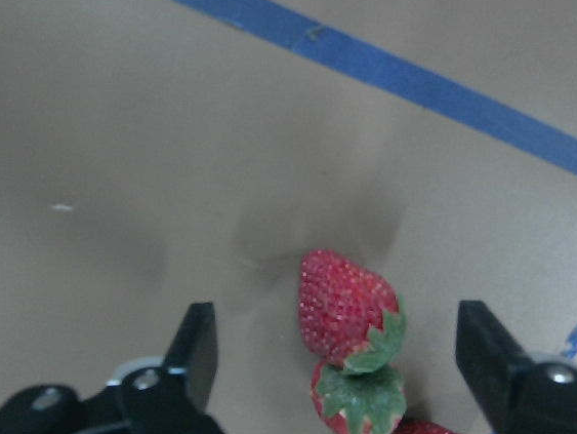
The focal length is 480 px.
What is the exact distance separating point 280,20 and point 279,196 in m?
0.051

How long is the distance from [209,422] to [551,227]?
12.9 centimetres

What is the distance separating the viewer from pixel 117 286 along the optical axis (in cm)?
15.8

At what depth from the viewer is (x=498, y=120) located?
0.141 metres

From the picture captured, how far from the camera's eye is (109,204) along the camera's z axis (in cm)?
14.6

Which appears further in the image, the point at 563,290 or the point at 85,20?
the point at 563,290

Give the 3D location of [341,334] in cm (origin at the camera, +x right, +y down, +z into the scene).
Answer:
(1.6, 3.5, 14.1)

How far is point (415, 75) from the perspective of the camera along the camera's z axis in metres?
0.134

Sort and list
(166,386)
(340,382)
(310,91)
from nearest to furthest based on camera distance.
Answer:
(166,386) < (310,91) < (340,382)

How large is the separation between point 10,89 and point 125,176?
1.46 inches

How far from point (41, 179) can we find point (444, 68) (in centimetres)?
12.0

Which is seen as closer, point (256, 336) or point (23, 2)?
point (23, 2)

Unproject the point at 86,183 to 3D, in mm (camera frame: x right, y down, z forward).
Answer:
(-59, -10, 142)

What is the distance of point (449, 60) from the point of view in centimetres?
13.2

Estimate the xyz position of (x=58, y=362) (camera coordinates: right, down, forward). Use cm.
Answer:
(-8.0, 5.1, 17.0)

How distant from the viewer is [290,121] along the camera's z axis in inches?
5.42

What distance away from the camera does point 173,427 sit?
8.3 centimetres

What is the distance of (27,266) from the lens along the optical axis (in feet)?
0.503

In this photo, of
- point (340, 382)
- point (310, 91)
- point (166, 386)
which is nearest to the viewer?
point (166, 386)

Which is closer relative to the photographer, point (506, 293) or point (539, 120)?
point (539, 120)

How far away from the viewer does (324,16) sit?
126mm

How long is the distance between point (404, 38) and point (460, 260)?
0.249 ft

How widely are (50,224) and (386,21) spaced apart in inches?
4.52
